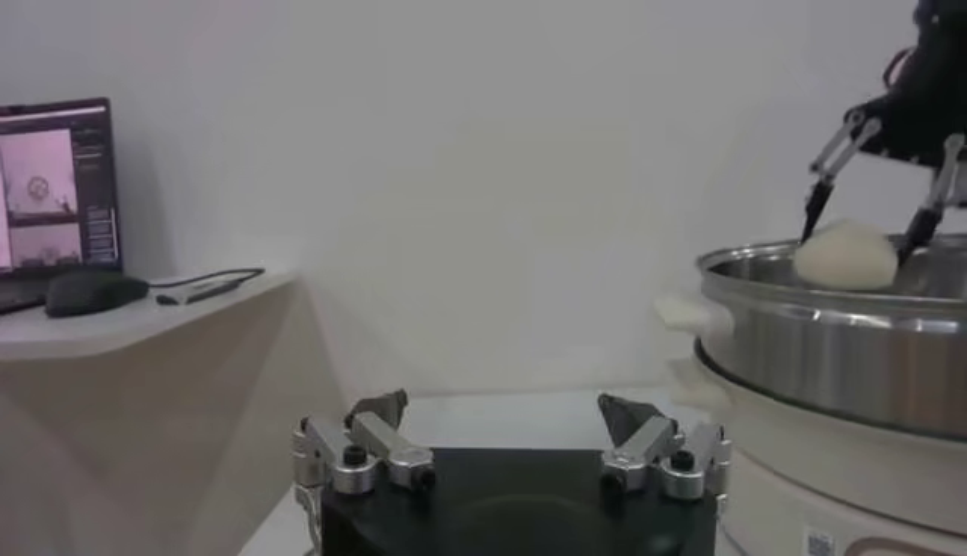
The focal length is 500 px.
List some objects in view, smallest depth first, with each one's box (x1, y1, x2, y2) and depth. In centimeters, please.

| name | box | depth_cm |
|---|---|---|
| white electric steamer pot | [656, 236, 967, 547] | 27.9 |
| black computer mouse | [45, 270, 150, 317] | 50.0 |
| laptop | [0, 98, 122, 314] | 69.7 |

